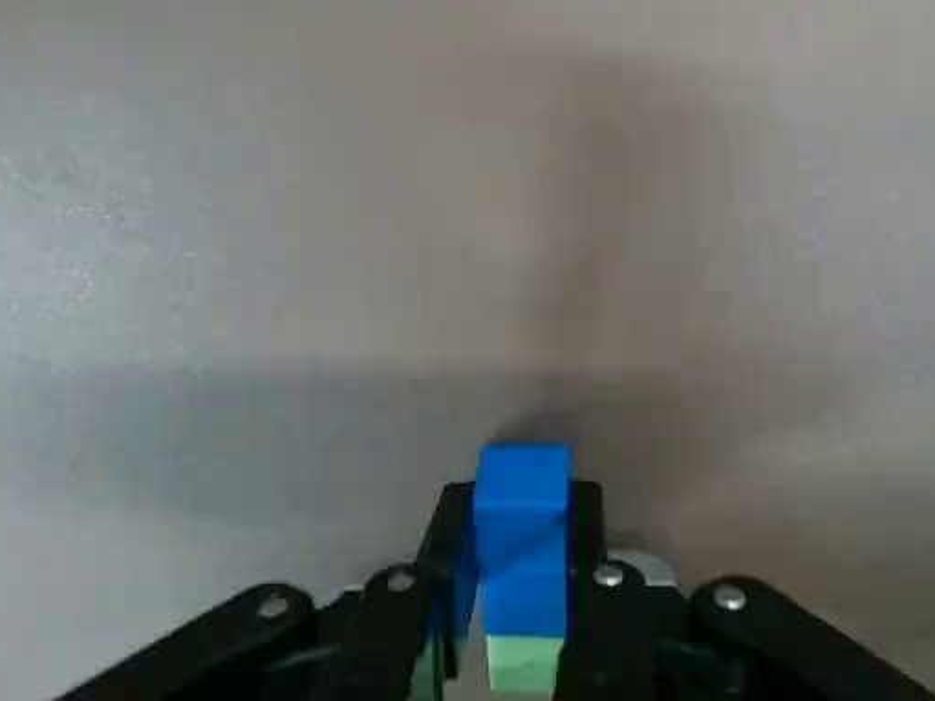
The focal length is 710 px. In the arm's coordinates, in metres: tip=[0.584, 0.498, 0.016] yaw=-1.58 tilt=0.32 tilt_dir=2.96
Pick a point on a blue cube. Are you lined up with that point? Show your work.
Blue cube: at (522, 506)
Going straight down, the gripper lands at: (527, 513)
Error right in the image: about 0.001 m
Error up in the image: about 0.015 m
Image right, in the arm's axes = (cos(yaw), sin(yaw)) = (cos(-1.58), sin(-1.58)) = (-0.009, -1.000)
Image up, in the arm's axes = (-sin(yaw), cos(yaw)) = (1.000, -0.009)
Move = error right * image right + error up * image up = 0.001 * (-0.009, -1.000) + 0.015 * (1.000, -0.009) = (0.015, -0.001) m
Target = tip + move = (0.584, 0.498) + (0.015, -0.001) = (0.599, 0.497) m
Length of the move = sqrt(0.015^2 + (-0.001)^2) = 0.015 m
Lined up (within 0.02 m)? 0.015 < 0.02, so yes
